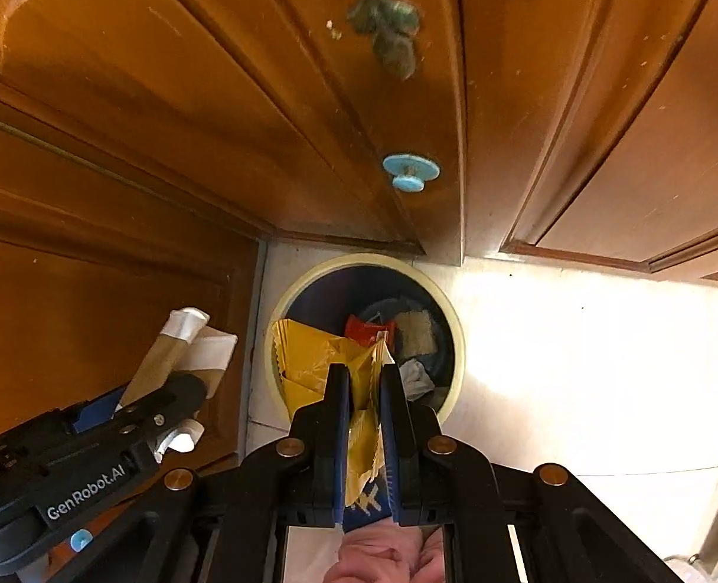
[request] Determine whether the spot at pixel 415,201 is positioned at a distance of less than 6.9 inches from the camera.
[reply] No.
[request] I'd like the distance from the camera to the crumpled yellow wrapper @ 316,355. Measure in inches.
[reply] 5.8 inches.
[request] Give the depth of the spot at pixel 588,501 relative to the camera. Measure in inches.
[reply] 2.0 inches.
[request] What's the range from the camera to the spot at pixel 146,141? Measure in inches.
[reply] 9.2 inches.
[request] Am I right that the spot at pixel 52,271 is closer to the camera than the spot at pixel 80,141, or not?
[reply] No.
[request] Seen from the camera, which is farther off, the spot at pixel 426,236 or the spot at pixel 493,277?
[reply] The spot at pixel 493,277.
